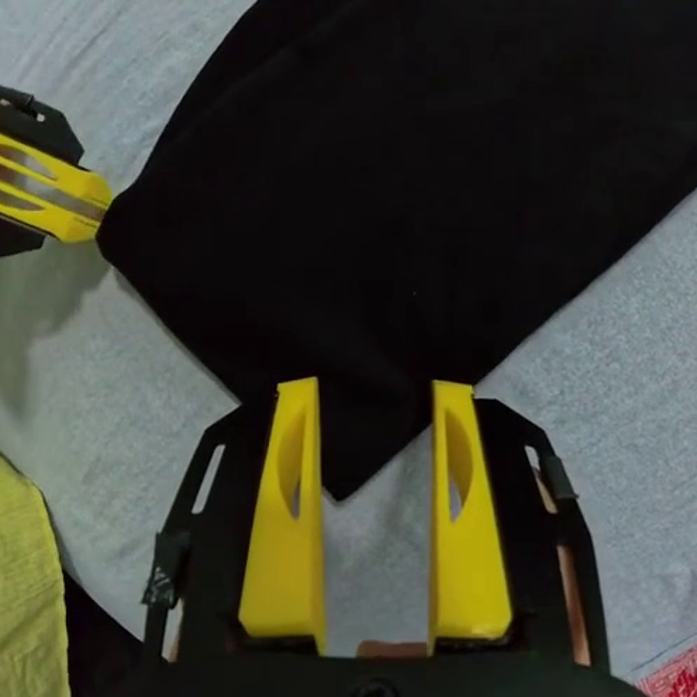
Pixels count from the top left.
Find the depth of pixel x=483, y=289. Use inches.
The depth is 7.2 inches.

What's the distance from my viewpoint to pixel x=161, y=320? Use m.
It's about 0.227 meters away.

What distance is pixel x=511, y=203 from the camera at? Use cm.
Its depth is about 17.2 centimeters.

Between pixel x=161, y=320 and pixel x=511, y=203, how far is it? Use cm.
That's roughly 20.5 centimeters.

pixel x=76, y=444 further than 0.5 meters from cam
No

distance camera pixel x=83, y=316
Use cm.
Looks like 25.2 centimeters.

